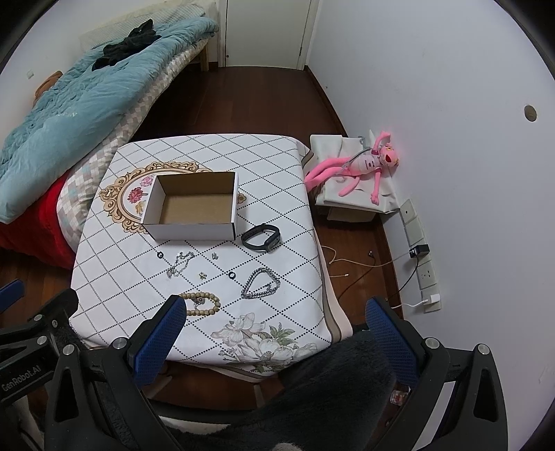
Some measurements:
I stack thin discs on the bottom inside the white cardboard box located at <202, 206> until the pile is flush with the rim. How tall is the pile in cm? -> 7
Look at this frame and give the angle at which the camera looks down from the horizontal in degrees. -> 60
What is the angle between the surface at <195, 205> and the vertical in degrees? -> 88
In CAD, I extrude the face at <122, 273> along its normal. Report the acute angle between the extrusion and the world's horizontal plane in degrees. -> 90
